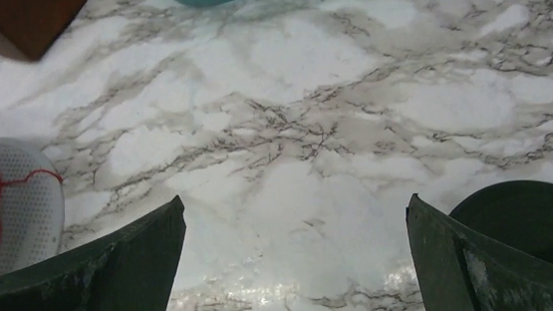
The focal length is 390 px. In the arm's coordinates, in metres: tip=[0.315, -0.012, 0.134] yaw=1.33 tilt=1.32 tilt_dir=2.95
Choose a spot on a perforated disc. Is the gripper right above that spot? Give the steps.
Perforated disc: pixel (32, 207)
Going straight down, the gripper lands at: (337, 265)
Gap right in the picture ≈ -0.241 m
Gap up in the picture ≈ 0.054 m
Picture right, in the arm's axes = (cos(yaw), sin(yaw)) = (cos(1.33), sin(1.33)) = (0.238, 0.971)
Picture up, in the arm's axes = (-sin(yaw), cos(yaw)) = (-0.971, 0.238)
Move = gap right × picture right + gap up × picture up = -0.241 × (0.238, 0.971) + 0.054 × (-0.971, 0.238) = (-0.110, -0.221) m
Goal = tip + move = (0.315, -0.012) + (-0.110, -0.221) = (0.205, -0.233) m
Distance to move = √((-0.110)² + (-0.221)²) = 0.247 m
Lined up (within 0.02 m)? 0.247 ≥ 0.02, so no
